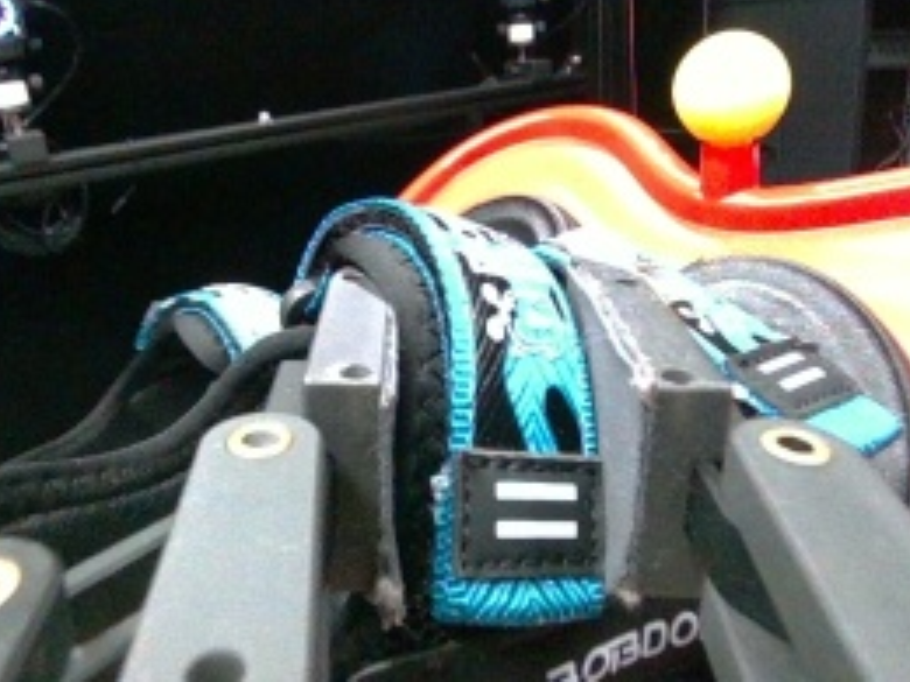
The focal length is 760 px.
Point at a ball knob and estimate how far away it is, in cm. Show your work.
Pixel: (729, 89)
Endpoints: (717, 32), (759, 188)
Size in pixels = √((759 − 717)² + (188 − 32)²) = 162 px
True size ≈ 4.9 cm
Depth = focal length × true size / size in pixels = 760 × 4.9 / 162 = 23.0 cm
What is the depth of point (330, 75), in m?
1.253
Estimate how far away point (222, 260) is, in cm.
122.7
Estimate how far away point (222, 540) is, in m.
0.059
